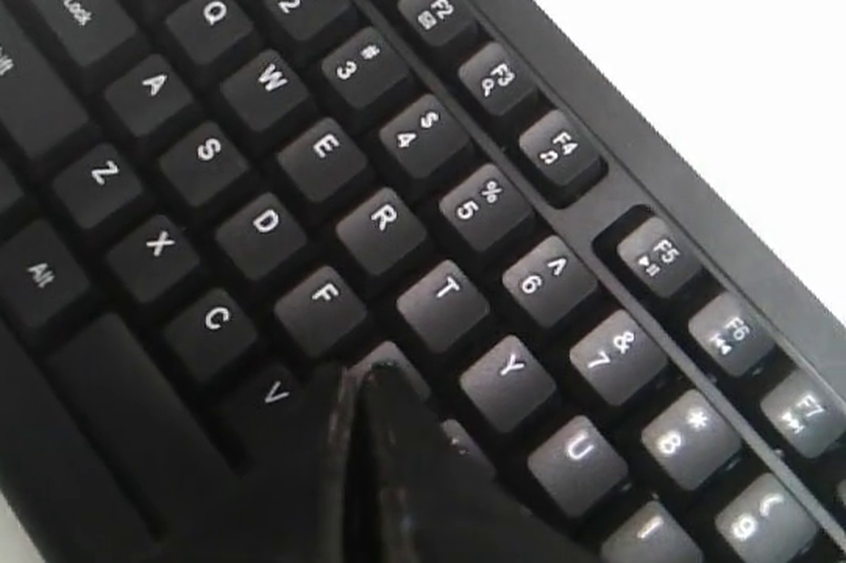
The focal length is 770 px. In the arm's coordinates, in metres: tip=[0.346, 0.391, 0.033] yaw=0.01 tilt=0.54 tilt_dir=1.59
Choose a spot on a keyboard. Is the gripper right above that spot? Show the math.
Keyboard: at (209, 152)
Where the gripper would land: (351, 449)
Gap right in the picture ≈ -0.029 m
Gap up in the picture ≈ 0.057 m
Picture right, in the arm's axes = (cos(yaw), sin(yaw)) = (cos(0.01), sin(0.01)) = (1.000, 0.010)
Picture up, in the arm's axes = (-sin(yaw), cos(yaw)) = (-0.010, 1.000)
Move = gap right × picture right + gap up × picture up = -0.029 × (1.000, 0.010) + 0.057 × (-0.010, 1.000) = (-0.030, 0.057) m
Target = tip + move = (0.346, 0.391) + (-0.030, 0.057) = (0.316, 0.448) m
Length of the move = √((-0.030)² + 0.057²) = 0.064 m
Lined up (within 0.02 m)? 0.064 ≥ 0.02, so no
